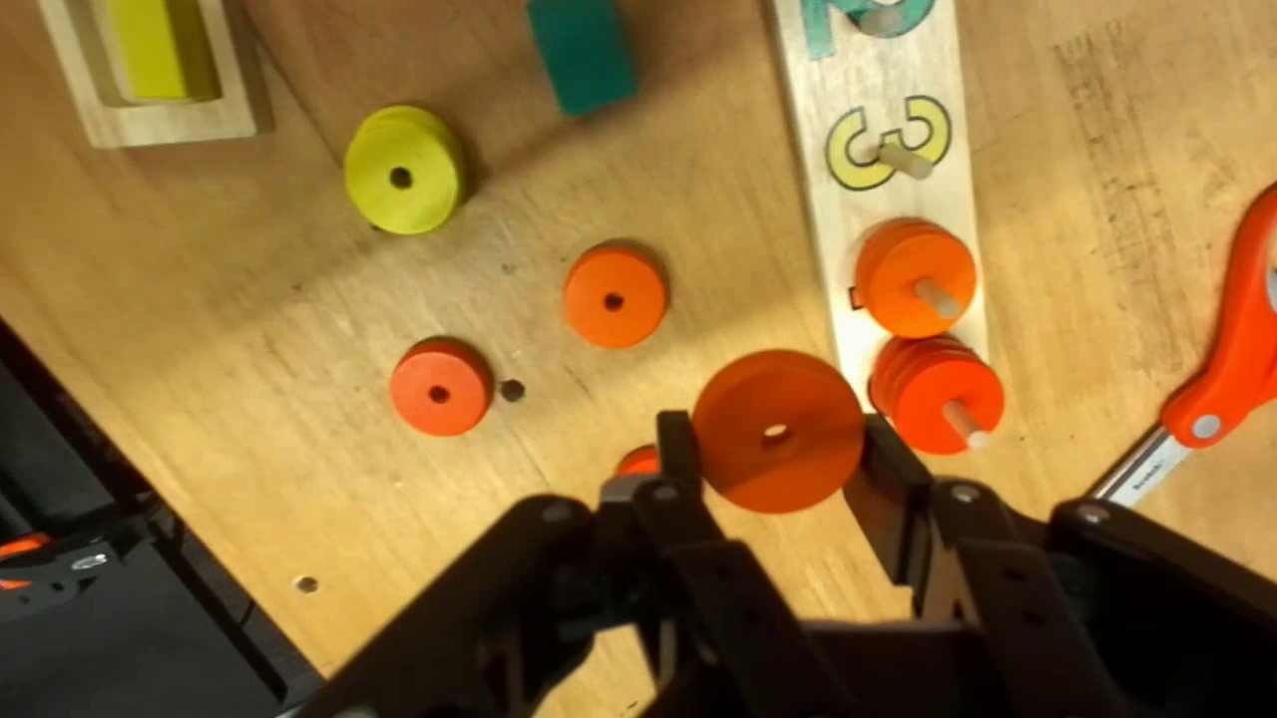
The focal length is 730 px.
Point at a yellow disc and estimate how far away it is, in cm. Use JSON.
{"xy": [405, 163], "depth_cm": 23.0}
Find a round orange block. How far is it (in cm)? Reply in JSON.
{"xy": [778, 417], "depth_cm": 15.6}
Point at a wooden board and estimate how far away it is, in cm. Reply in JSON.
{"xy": [875, 86], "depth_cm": 23.4}
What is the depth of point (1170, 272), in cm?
27.0
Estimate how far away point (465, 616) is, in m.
0.094
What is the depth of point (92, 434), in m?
0.462
